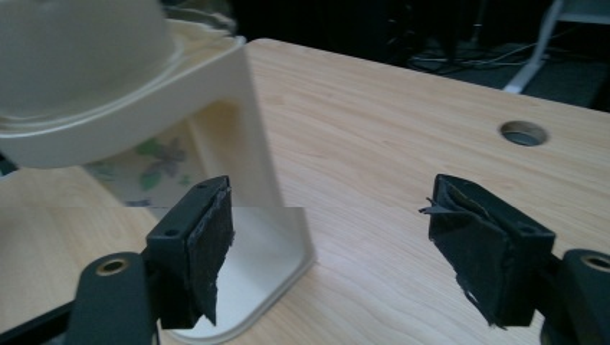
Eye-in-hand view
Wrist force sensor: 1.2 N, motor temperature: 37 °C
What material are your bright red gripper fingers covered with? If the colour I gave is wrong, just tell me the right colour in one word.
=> Black
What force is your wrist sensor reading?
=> My wrist force sensor reads 1.2 N.
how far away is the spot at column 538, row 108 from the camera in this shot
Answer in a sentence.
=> The distance between the lens and the spot at column 538, row 108 is 15.4 inches.
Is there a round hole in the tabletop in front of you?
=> Yes, there is.
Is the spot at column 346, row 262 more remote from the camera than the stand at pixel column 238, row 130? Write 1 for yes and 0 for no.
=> 1
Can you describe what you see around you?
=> A cream-coloured plastic object with a flat base stands on a light wood-grain table, with a flower pattern visible on part of it. My two gripper fingers reach in from the lower corners, their inner surfaces looking ragged. Behind the table it is dark, with some cables and a pale leg-like support.
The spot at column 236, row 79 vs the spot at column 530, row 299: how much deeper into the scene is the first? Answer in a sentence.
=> The distance from the camera to the spot at column 236, row 79 exceeds that to the spot at column 530, row 299 by 3.6 inches.
